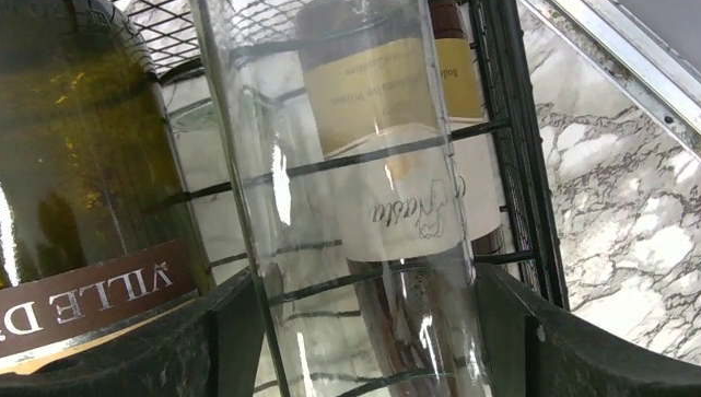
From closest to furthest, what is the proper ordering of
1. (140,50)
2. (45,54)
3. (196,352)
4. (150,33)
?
(196,352) → (45,54) → (140,50) → (150,33)

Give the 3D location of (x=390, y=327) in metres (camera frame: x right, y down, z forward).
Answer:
(0.012, 0.037, 0.133)

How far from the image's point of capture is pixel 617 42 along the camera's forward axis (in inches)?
9.52

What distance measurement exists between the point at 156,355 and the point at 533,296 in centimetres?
8.1

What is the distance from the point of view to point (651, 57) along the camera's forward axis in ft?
0.807

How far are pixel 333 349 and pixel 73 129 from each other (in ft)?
0.287

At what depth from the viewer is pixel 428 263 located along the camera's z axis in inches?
5.28

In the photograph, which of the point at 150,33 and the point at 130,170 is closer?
the point at 130,170

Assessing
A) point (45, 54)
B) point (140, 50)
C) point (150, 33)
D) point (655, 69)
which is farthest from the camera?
point (150, 33)

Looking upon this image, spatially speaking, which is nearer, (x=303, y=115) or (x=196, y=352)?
(x=196, y=352)

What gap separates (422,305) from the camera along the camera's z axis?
134mm

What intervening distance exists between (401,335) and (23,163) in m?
0.103

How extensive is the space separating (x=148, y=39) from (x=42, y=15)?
0.176 meters

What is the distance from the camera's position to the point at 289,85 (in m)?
0.132

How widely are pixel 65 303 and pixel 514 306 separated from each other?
0.345 feet

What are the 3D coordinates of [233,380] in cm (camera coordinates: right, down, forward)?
(-2.6, 4.1, 10.9)

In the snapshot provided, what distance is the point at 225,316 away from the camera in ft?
0.346

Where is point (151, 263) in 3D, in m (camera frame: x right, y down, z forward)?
(-0.052, 0.017, 0.130)

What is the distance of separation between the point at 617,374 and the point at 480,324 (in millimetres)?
76

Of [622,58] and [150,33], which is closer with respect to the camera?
[622,58]

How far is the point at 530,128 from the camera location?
4.92 inches

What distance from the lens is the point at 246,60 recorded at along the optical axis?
0.132 metres

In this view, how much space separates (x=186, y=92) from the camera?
0.284m
